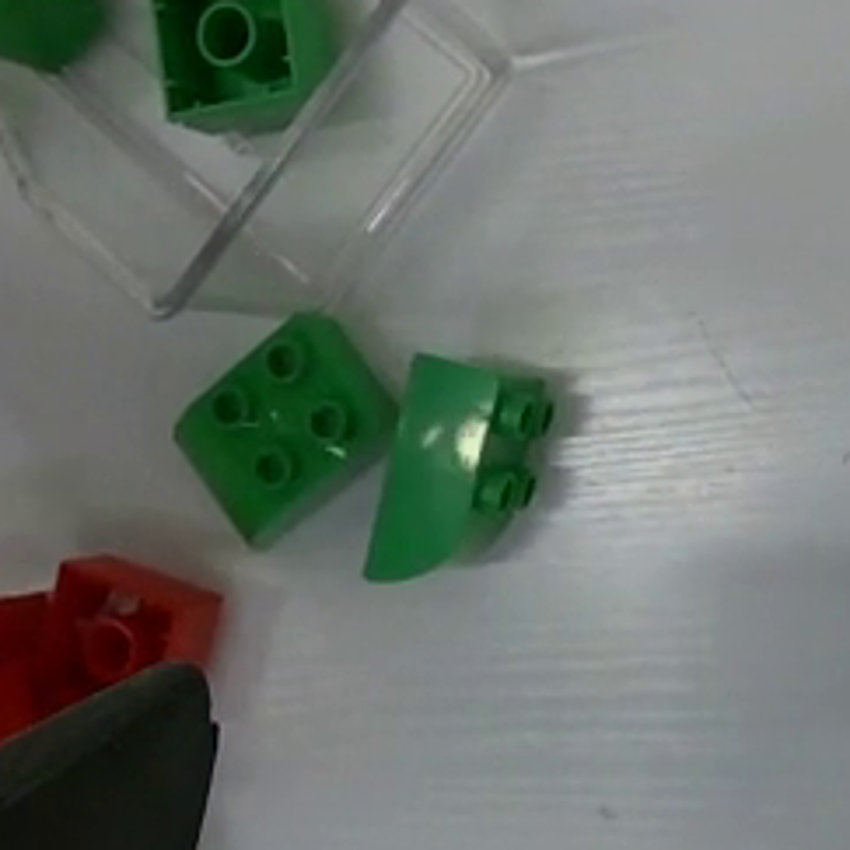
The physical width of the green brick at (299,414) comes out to 44 mm.
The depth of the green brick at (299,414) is 291 mm.
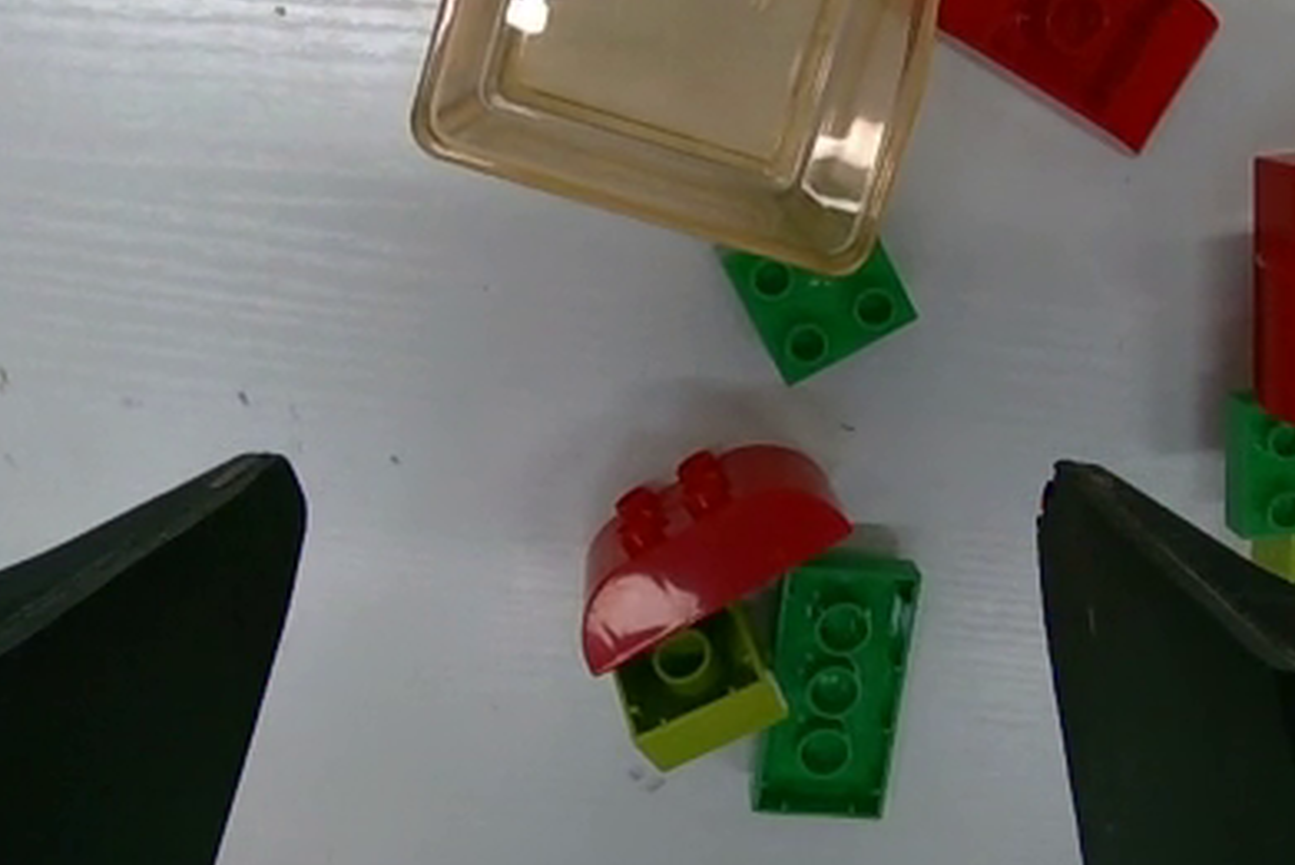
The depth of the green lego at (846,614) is 302 mm.
